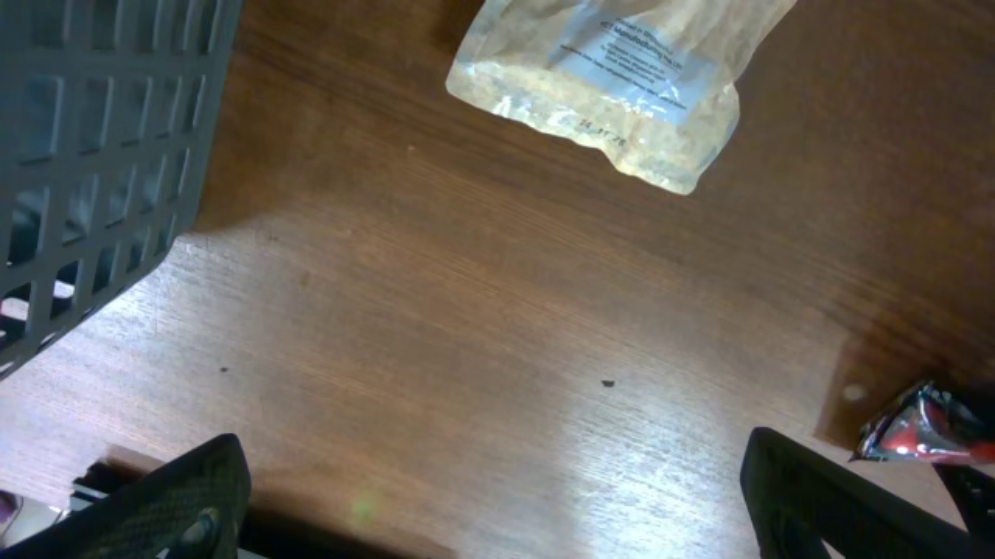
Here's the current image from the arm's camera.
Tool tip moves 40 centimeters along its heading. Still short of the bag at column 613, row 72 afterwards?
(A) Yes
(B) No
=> B
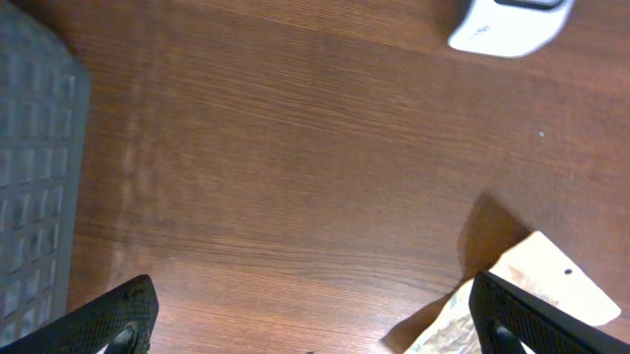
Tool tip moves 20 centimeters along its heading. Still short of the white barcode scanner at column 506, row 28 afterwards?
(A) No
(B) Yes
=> B
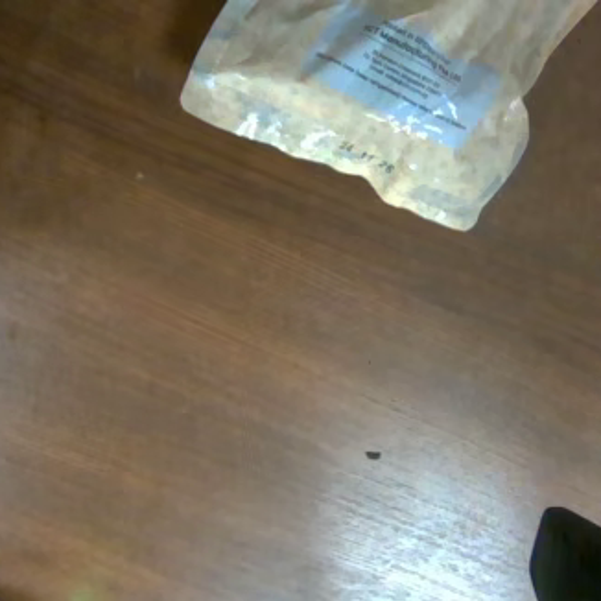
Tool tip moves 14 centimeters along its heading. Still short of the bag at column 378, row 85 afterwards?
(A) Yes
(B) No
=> A
